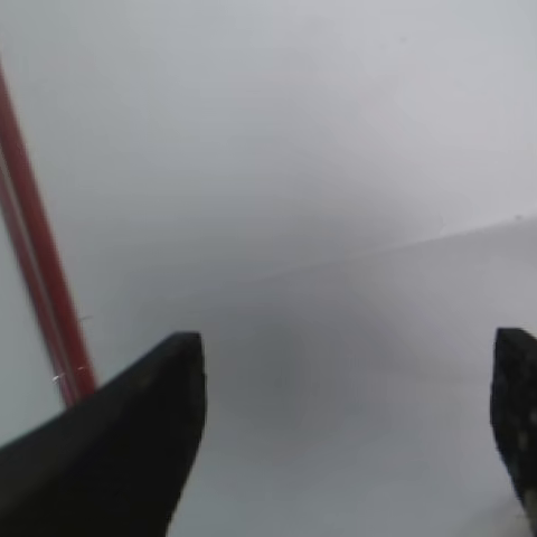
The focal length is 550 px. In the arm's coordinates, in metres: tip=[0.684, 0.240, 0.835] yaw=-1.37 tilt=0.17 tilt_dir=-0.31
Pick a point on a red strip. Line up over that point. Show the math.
Red strip: at (37, 256)
Where the gripper would land: (332, 292)
Gap right in the picture ≈ -0.087 m
Gap up in the picture ≈ 0.015 m
Picture right, in the arm's axes = (cos(yaw), sin(yaw)) = (cos(-1.37), sin(-1.37)) = (0.199, -0.980)
Picture up, in the arm's axes = (-sin(yaw), cos(yaw)) = (0.980, 0.199)
Move = gap right · picture right + gap up · picture up = -0.087 · (0.199, -0.980) + 0.015 · (0.980, 0.199) = (-0.003, 0.088) m
New position = tip + move = (0.684, 0.240) + (-0.003, 0.088) = (0.681, 0.328) m
Distance to move = √((-0.003)² + 0.088²) = 0.088 m
Lined up to begin with (within 0.02 m)? 0.088 ≥ 0.02, so no
